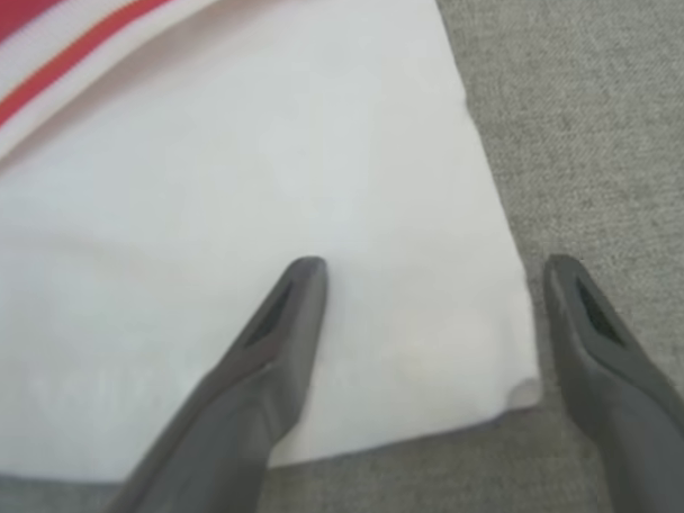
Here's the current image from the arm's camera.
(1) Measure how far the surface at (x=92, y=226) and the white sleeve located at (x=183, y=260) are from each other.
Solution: 1.9 cm
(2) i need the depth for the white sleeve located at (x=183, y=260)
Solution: 10.5 cm
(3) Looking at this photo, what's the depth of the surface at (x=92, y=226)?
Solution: 11.0 cm
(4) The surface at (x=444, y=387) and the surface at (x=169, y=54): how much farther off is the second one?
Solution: 3.8 cm
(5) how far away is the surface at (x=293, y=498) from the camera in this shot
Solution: 8.7 cm
